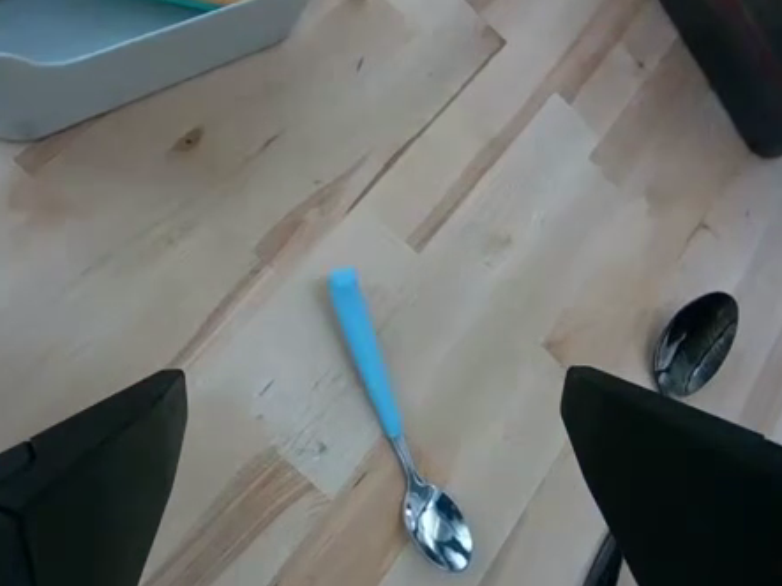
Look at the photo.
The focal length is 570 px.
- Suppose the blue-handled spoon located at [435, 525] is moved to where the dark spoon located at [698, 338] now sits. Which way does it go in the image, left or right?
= right
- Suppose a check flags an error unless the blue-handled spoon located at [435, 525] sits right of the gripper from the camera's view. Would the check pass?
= yes
